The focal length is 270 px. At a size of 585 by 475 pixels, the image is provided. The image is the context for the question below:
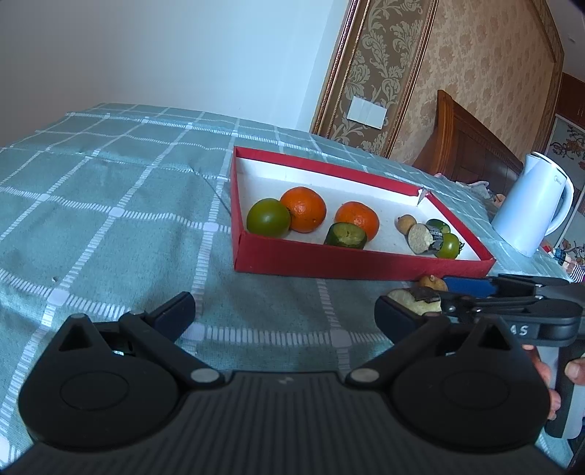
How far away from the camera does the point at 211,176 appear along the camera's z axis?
30.9cm

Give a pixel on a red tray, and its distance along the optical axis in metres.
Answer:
(329, 261), 0.196 metres

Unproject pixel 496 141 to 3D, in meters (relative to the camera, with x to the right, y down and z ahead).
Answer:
(1.423, -0.602, 1.346)

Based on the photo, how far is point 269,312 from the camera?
6.55 inches

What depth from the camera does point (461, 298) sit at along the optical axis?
6.21 inches

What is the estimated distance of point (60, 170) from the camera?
8.94 inches

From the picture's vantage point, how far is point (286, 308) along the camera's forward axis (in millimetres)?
174

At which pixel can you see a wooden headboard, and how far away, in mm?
[471,145], 1189 mm

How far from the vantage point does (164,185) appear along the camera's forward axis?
0.862 ft

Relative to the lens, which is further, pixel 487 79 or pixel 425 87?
pixel 487 79

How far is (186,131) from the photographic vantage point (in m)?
0.44

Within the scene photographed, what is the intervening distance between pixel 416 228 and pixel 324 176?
0.465 ft

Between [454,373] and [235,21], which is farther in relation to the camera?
[235,21]

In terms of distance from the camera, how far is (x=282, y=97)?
2.794ft

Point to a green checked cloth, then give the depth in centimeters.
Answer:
[109, 204], 20.9 centimeters

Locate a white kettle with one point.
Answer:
[533, 204]

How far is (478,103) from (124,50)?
172.4 cm

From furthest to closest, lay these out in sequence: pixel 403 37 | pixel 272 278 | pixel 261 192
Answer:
pixel 403 37 > pixel 261 192 > pixel 272 278

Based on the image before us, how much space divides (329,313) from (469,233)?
0.27 m

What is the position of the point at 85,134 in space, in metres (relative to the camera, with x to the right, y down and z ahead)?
(-0.317, -0.154, 0.326)

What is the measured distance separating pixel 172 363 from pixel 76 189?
0.24m

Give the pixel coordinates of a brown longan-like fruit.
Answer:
[433, 283]
